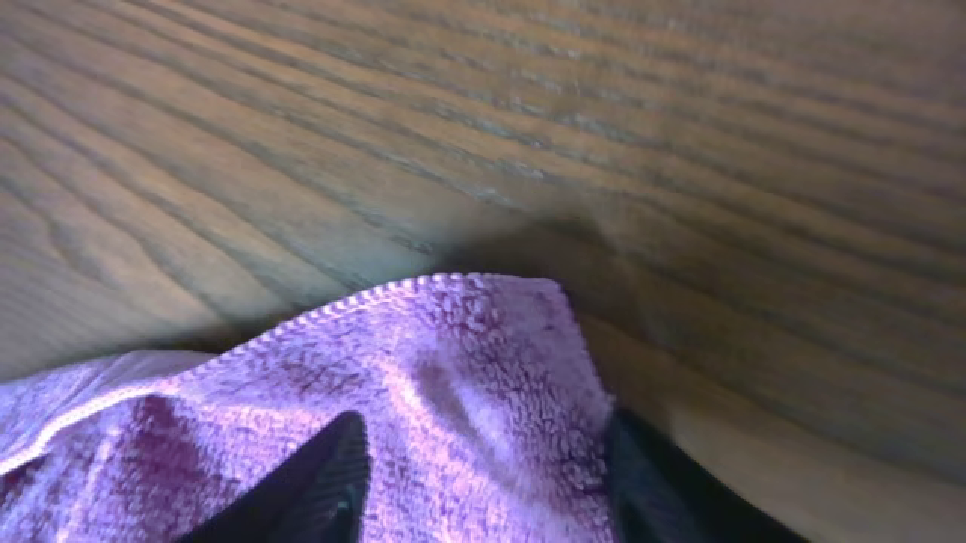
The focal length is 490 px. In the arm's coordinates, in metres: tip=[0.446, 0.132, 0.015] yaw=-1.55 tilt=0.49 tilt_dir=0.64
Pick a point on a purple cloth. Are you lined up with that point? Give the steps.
Purple cloth: pixel (148, 432)
Where the gripper would land: (485, 439)
Gap right in the picture ≈ -0.103 m
Gap up in the picture ≈ -0.014 m
Picture right, in the arm's axes = (cos(yaw), sin(yaw)) = (cos(-1.55), sin(-1.55)) = (0.021, -1.000)
Picture up, in the arm's axes = (-sin(yaw), cos(yaw)) = (1.000, 0.021)
Move = gap right × picture right + gap up × picture up = -0.103 × (0.021, -1.000) + (-0.014) × (1.000, 0.021) = (-0.016, 0.103) m
Target = tip + move = (0.446, 0.132) + (-0.016, 0.103) = (0.430, 0.235) m
Length of the move = √((-0.016)² + 0.103²) = 0.104 m
Lined up (within 0.02 m)? 0.104 ≥ 0.02, so no
